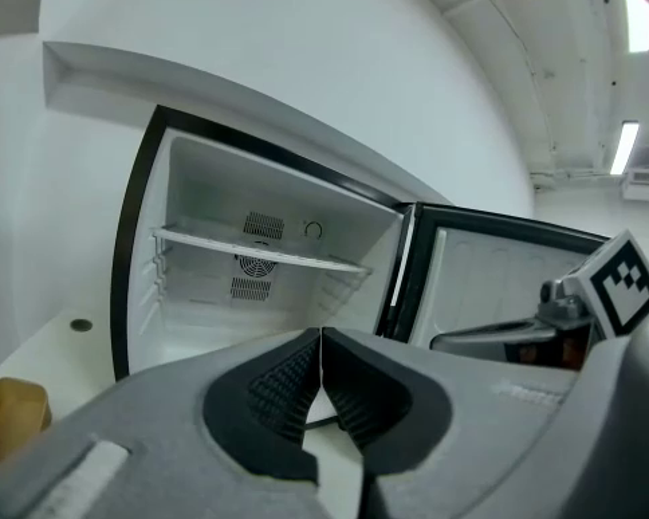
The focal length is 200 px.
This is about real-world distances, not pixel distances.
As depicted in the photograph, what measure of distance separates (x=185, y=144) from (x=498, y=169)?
6.923 ft

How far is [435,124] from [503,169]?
1347mm

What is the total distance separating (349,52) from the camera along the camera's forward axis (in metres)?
0.479

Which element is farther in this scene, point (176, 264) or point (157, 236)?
point (176, 264)

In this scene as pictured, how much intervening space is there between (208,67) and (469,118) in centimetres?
147.8

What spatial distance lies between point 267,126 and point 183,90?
28.6cm

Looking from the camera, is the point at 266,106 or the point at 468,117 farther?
the point at 468,117

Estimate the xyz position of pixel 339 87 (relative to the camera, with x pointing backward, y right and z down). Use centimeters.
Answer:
(-49.5, 4.9, -53.2)

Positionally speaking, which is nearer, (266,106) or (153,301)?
(153,301)

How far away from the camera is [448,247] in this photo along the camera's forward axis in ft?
0.957

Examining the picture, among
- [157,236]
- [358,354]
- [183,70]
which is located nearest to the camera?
[358,354]

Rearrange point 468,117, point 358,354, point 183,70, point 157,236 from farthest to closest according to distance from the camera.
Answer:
1. point 468,117
2. point 183,70
3. point 157,236
4. point 358,354

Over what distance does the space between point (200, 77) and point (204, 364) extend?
2.037ft

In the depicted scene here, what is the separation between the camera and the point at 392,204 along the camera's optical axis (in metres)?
0.335

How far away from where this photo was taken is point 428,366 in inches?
2.78

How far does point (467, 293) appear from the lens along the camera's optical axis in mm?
281

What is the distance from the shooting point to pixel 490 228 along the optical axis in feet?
0.849

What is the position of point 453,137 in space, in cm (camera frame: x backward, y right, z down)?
(-86.5, 71.4, -64.5)

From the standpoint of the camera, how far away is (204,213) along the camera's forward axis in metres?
0.370

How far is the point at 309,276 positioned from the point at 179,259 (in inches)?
11.89

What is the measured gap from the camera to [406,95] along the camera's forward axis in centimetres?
64.1

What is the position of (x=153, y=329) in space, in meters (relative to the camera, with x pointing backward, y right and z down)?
(-0.273, -0.278, 0.124)

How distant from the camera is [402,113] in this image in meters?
0.644
